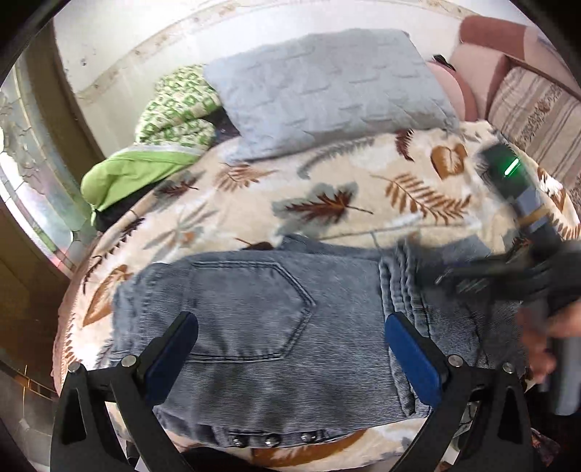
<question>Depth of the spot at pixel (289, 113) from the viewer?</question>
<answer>Approx. 18.0 inches</answer>
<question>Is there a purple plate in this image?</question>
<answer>Nope</answer>
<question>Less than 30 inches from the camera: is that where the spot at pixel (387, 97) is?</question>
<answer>Yep</answer>
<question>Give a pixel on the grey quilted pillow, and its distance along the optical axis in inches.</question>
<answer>(326, 91), 17.8 inches</answer>
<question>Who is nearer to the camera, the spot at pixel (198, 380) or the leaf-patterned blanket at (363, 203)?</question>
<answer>The spot at pixel (198, 380)</answer>
